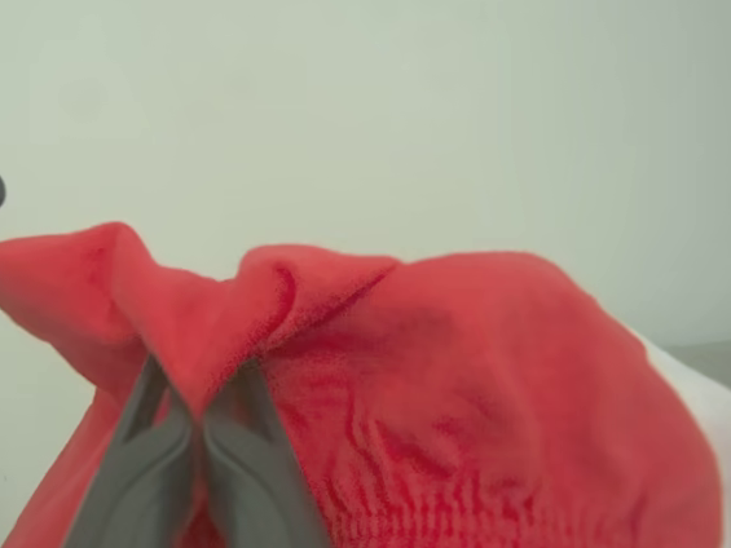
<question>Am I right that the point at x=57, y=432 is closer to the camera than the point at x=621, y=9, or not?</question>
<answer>No</answer>
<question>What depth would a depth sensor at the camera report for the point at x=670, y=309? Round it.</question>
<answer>Around 22 inches</answer>
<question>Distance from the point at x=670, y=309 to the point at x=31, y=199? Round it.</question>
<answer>Around 21 inches</answer>
